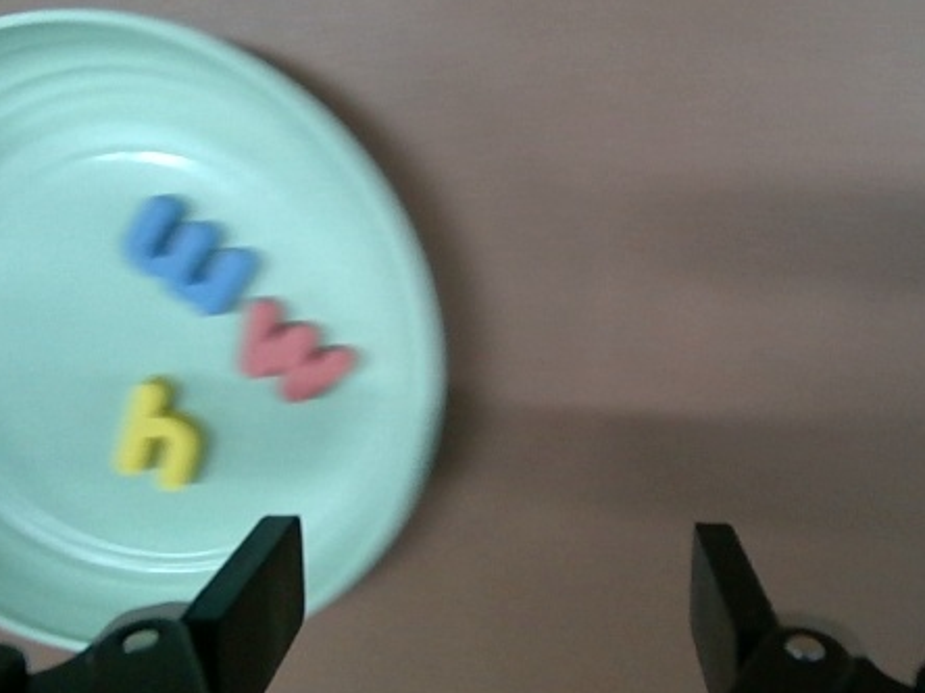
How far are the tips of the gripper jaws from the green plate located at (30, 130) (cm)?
Distance is 20.1 centimeters.

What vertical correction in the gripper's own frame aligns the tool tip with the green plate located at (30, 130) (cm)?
Move the gripper 9.8 centimeters up.

